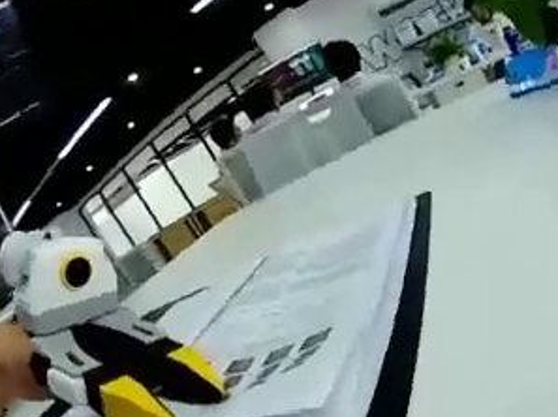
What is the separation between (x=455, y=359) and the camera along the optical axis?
152 millimetres

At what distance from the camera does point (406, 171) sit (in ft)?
1.784

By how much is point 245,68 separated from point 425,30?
102.76 inches

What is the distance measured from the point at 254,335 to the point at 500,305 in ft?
0.555

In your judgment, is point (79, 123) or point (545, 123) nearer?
point (545, 123)

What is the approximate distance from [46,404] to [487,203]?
23.73 inches

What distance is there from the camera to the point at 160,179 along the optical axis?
5.573m

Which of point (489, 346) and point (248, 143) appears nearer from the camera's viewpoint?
point (489, 346)

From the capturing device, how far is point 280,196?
1.155 meters

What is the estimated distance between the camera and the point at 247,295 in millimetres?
367

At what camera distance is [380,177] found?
0.603 m

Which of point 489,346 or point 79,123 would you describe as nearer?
point 489,346

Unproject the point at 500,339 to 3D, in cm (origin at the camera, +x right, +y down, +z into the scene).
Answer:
(9.9, 5.1, 14.6)

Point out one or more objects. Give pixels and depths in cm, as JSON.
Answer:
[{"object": "bound document", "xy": [309, 333], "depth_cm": 22.8}]

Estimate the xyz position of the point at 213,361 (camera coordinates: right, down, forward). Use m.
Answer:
(-0.046, 0.110, 0.266)

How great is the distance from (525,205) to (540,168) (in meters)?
0.072

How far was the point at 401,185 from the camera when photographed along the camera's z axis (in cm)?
48.8

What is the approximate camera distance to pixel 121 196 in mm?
5595
